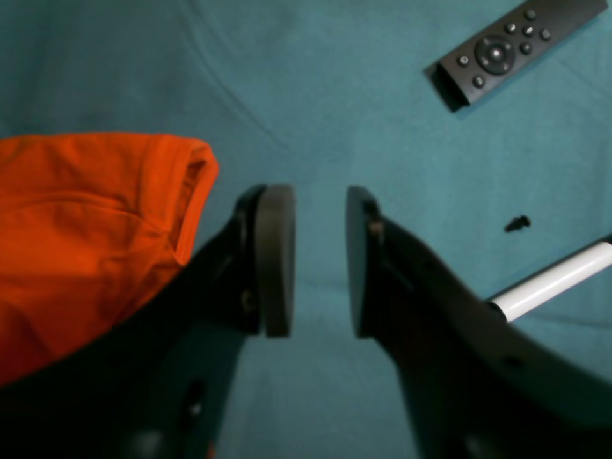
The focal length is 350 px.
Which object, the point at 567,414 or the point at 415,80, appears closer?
the point at 567,414

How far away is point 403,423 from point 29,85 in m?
0.318

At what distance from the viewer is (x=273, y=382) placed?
217 mm

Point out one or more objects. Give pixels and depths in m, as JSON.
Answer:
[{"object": "black remote control", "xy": [514, 47], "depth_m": 0.246}]

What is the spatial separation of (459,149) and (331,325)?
154mm

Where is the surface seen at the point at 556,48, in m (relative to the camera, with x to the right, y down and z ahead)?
(0.196, -0.141, 0.265)

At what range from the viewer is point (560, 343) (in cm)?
24.1

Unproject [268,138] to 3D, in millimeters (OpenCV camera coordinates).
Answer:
(-25, -61, 233)

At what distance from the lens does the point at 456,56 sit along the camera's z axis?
243 mm

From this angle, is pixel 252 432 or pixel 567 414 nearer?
pixel 567 414

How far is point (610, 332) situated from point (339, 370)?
203 millimetres

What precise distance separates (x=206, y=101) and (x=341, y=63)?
0.097 metres

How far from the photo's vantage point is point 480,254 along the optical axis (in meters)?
0.241

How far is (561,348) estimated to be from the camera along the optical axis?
24.0cm

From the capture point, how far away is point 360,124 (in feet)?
0.793

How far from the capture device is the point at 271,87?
237 millimetres

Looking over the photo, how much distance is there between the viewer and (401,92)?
248 mm
